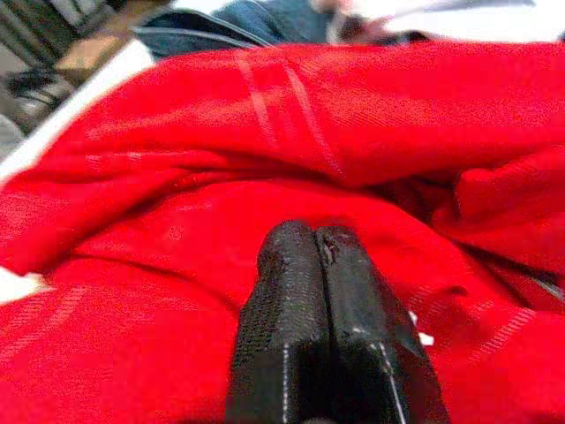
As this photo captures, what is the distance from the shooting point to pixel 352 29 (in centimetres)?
16.3

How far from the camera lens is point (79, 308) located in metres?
0.116

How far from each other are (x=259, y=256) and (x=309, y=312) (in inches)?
0.95

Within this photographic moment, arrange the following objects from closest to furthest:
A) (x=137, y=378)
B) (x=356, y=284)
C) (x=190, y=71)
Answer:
1. (x=356, y=284)
2. (x=137, y=378)
3. (x=190, y=71)

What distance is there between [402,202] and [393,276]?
1.00 inches

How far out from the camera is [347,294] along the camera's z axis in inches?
2.56

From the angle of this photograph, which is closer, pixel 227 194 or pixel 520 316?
pixel 520 316

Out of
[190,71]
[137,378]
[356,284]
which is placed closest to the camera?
[356,284]

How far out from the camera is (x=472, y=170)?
0.098m

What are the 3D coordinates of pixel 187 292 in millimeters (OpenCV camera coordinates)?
(-32, 25, 115)

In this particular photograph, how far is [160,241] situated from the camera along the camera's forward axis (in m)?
0.127

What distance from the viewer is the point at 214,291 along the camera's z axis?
0.112 meters

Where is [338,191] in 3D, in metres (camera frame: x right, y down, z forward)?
(0.017, -0.007, 0.114)

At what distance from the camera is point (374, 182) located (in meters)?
0.109

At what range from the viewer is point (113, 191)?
0.445ft

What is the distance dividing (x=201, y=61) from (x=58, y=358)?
0.110 metres

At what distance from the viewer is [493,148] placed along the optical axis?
9.3 cm

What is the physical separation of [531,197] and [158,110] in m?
0.126

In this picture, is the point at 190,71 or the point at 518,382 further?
the point at 190,71

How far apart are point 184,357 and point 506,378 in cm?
7.8

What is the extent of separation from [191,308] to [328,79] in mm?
81

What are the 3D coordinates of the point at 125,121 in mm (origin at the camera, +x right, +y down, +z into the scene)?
(-63, -37, 139)

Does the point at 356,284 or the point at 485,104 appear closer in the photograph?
the point at 356,284
